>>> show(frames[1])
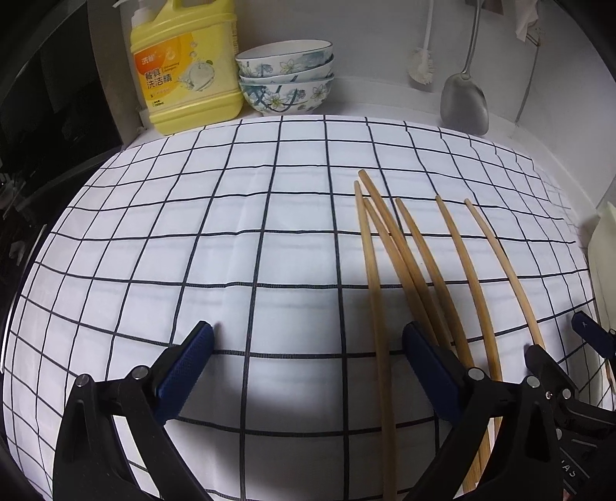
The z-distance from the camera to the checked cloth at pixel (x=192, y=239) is 151 millimetres.
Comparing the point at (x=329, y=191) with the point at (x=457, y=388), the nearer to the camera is the point at (x=457, y=388).
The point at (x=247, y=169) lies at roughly 194 millimetres from the camera.
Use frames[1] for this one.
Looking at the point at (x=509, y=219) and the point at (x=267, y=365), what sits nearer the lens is the point at (x=267, y=365).
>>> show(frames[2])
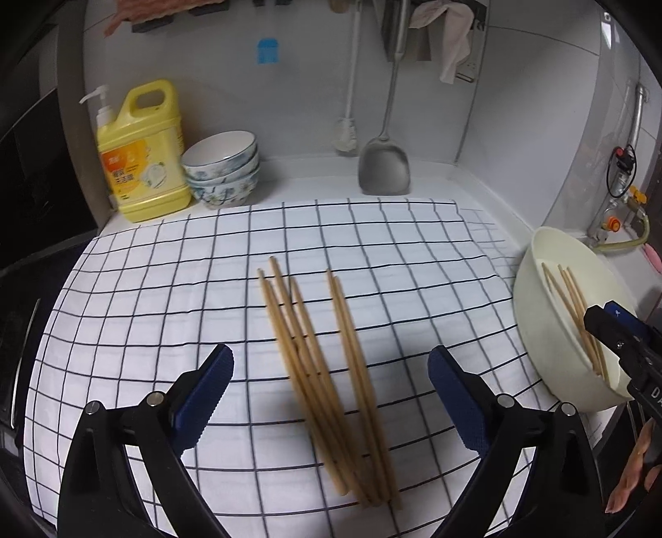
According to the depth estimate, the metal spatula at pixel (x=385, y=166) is 375 millimetres from the camera.
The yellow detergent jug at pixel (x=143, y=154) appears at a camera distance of 258 millimetres.
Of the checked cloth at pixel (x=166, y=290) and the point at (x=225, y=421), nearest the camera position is the point at (x=225, y=421).
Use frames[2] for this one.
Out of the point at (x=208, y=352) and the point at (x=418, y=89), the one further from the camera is the point at (x=418, y=89).
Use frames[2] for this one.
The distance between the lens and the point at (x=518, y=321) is 244 millimetres.
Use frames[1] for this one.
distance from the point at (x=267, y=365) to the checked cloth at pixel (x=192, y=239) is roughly 101 millimetres
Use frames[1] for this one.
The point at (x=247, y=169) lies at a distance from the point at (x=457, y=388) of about 209 millimetres.
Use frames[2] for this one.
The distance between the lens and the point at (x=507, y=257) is 340 millimetres.
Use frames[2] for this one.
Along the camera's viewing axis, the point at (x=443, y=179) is 512 millimetres out.
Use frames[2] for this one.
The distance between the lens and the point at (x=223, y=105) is 317 millimetres.
